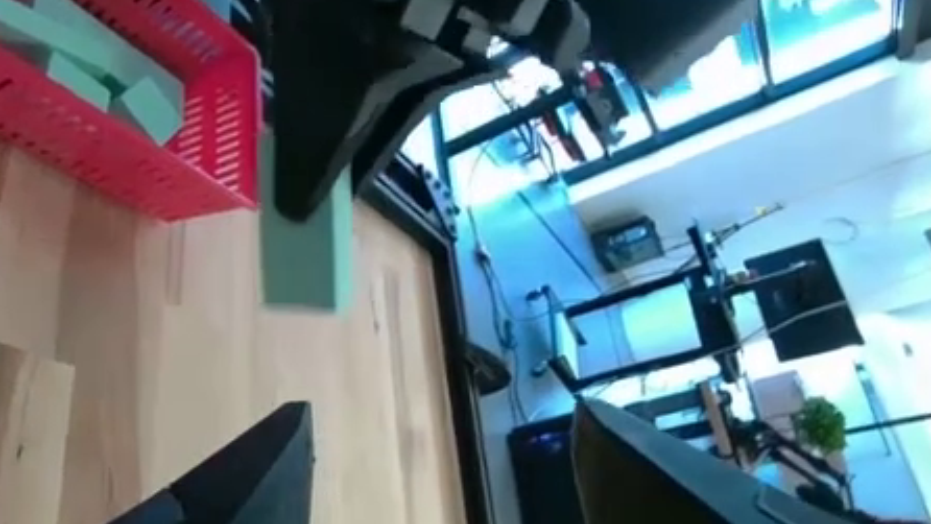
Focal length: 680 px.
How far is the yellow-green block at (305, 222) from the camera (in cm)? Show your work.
Physical span ≈ 3.0 cm
Edges: (261, 222), (351, 222)
Span in the image = 351 - 261 = 90 px
Distance = focal length × physical span / span in the image = 680 × 3.0 / 90 = 22.7 cm
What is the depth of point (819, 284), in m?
3.293
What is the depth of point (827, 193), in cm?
427.9
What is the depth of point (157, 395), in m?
0.324
